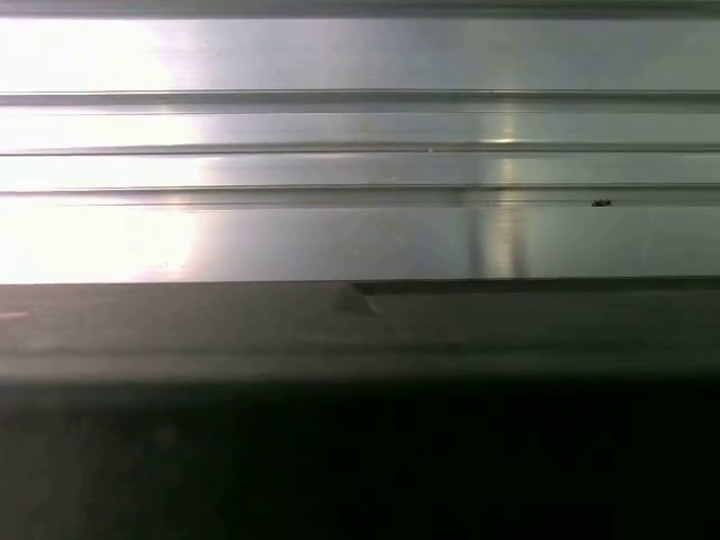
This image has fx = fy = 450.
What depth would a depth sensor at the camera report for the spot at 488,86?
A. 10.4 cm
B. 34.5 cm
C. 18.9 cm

C.

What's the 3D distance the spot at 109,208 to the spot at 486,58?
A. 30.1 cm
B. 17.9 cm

B.

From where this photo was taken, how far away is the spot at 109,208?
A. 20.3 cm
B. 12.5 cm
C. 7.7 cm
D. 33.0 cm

A.

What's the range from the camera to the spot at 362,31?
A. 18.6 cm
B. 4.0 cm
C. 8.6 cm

A.

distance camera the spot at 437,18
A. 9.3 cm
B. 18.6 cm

B.

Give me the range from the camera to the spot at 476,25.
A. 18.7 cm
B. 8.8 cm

A.

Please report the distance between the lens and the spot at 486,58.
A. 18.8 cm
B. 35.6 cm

A.

